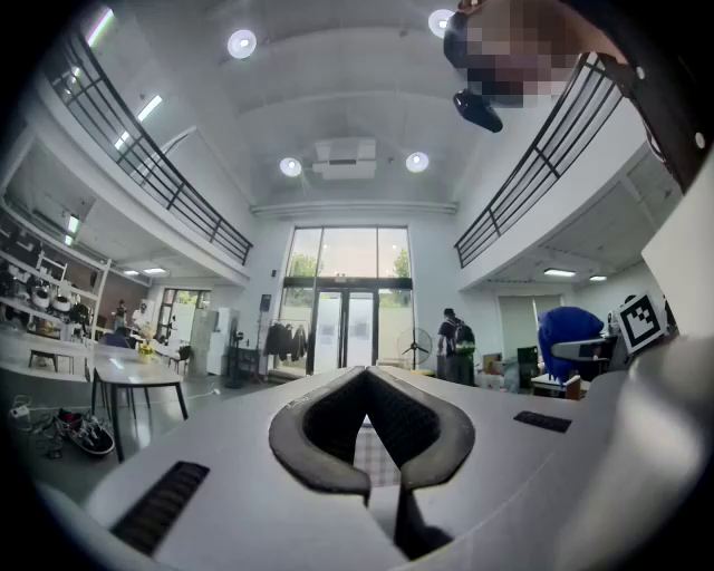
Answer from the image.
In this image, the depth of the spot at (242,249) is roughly 14 ft.
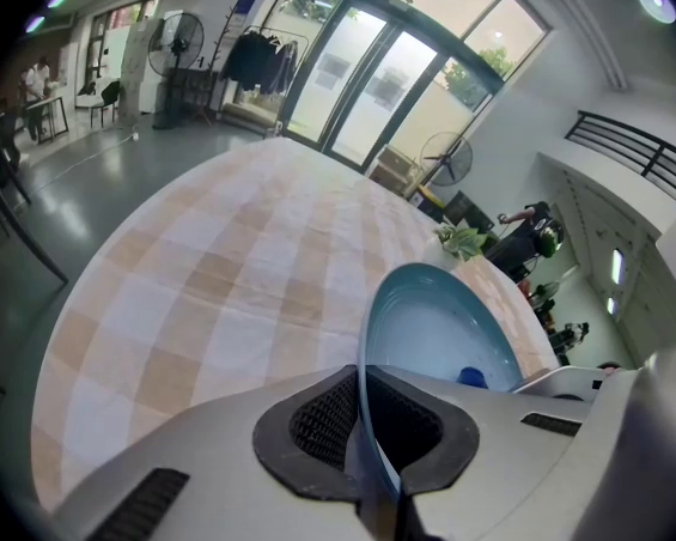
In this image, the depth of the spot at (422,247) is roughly 1 ft.
